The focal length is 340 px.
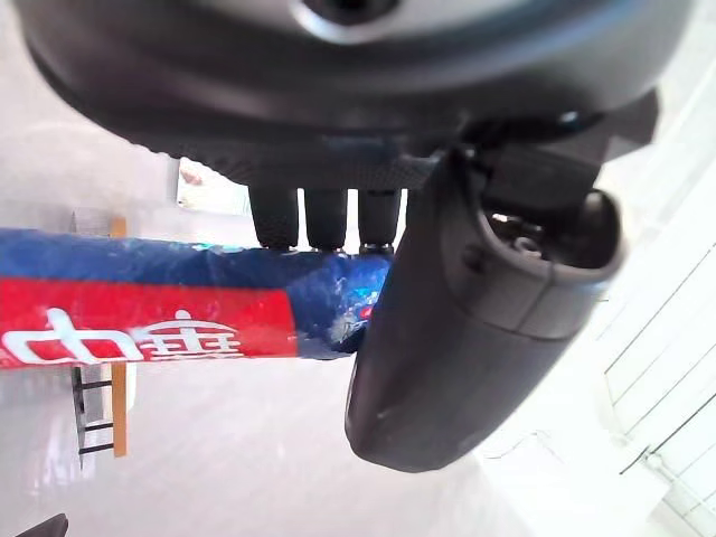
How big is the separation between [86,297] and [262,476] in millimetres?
684

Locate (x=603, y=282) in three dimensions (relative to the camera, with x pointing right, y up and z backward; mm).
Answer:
(38, 0, -51)

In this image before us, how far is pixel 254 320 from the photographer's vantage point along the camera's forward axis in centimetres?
10.2

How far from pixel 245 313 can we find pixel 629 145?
97 millimetres

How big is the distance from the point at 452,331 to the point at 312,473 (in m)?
0.773

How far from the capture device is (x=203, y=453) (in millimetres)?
570

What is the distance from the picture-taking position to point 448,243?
55 mm

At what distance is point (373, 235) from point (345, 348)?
0.043 m

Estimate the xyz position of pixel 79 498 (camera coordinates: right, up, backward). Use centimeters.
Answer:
(-44.7, -34.2, -52.0)

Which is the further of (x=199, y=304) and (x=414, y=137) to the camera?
(x=199, y=304)

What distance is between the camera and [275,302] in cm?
10.4

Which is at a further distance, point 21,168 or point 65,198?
point 65,198

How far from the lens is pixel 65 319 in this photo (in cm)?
9.1

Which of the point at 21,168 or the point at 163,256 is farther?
the point at 21,168

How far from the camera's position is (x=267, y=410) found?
60.6cm

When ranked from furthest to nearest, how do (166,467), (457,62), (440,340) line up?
1. (166,467)
2. (440,340)
3. (457,62)

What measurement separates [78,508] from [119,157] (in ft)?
1.851

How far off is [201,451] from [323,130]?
661 mm

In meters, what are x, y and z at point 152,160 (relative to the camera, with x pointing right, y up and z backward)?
(-0.225, 0.135, -0.358)

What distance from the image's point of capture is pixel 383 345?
74 mm

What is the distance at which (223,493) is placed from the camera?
62.5 cm

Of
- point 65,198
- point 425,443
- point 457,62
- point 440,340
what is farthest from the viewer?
point 65,198

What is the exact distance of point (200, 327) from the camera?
100 millimetres
